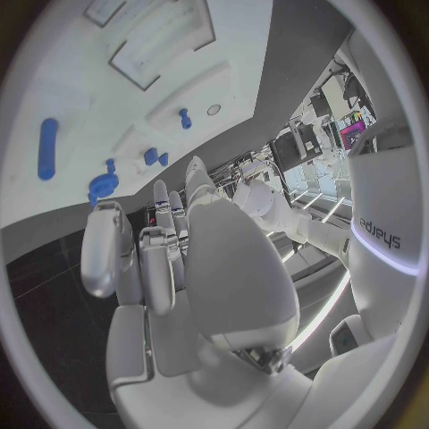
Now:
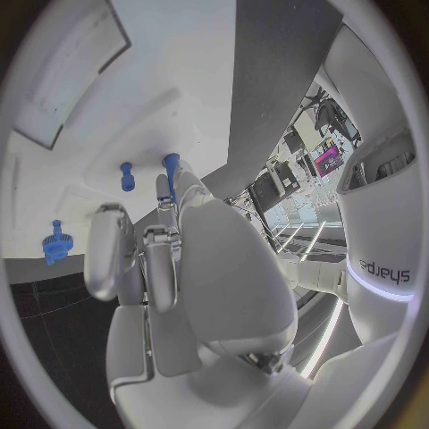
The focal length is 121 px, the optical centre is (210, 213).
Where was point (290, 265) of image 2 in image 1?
[302, 221]
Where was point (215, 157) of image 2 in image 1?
[245, 111]
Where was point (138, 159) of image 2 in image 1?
[192, 107]
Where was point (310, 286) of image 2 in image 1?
[318, 244]
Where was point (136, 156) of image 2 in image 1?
[191, 105]
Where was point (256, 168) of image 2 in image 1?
[279, 125]
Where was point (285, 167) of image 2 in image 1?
[309, 130]
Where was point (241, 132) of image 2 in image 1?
[268, 92]
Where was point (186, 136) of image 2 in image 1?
[228, 92]
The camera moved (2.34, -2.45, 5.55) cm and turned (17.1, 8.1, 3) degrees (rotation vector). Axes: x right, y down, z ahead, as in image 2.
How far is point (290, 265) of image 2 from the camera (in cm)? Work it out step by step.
Match in image 1: (302, 221)
Lens distortion: too large to triangulate
Estimated depth ~ 39.3 cm
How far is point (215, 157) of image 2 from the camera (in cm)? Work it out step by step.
Match in image 1: (245, 111)
Lens distortion: too large to triangulate
Estimated depth ~ 20.2 cm
